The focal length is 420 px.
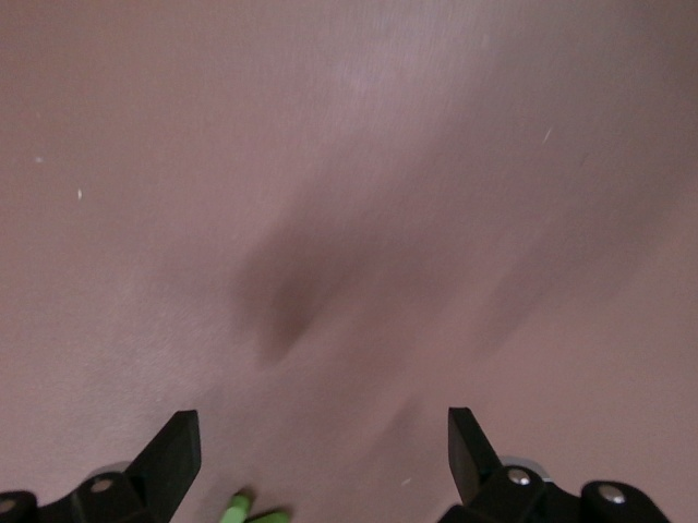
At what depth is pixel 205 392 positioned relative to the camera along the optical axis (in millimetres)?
189

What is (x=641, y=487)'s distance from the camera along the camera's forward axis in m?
0.20

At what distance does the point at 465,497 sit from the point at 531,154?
13.2cm

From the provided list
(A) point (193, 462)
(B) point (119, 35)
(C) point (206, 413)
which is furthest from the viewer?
(C) point (206, 413)

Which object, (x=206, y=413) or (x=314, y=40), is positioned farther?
(x=206, y=413)

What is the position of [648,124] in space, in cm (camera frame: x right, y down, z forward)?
(12.3, -5.8, 17.4)

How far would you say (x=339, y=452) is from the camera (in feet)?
0.64

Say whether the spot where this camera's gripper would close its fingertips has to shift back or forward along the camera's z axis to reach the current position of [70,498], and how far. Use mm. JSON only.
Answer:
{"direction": "back", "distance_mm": 64}

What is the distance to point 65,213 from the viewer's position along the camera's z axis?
0.18 meters

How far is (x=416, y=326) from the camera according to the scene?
0.610 ft

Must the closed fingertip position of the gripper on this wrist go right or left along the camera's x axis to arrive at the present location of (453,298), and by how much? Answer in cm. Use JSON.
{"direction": "right", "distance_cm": 5.5}

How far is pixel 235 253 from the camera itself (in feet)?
0.59

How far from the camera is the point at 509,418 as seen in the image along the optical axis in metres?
0.19

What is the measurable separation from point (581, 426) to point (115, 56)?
0.26 metres

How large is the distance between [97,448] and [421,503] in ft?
0.51

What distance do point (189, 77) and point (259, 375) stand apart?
0.422 feet

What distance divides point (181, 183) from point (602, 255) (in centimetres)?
18.2

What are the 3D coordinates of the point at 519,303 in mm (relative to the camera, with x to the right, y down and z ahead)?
(74, 18, 185)

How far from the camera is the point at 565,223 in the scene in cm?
18.0

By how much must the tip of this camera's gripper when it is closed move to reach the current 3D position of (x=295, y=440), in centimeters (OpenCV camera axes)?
(-1.5, 2.2, 3.0)

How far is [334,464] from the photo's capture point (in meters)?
0.20

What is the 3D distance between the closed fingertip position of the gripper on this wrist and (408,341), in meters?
0.05

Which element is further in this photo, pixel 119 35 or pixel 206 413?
pixel 206 413

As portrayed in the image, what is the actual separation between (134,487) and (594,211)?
19.3cm

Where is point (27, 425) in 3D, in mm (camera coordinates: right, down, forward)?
(-148, 74, 191)

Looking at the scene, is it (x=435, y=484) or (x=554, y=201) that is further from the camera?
(x=435, y=484)

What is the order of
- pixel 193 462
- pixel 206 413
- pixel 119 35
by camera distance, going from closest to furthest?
pixel 193 462, pixel 119 35, pixel 206 413
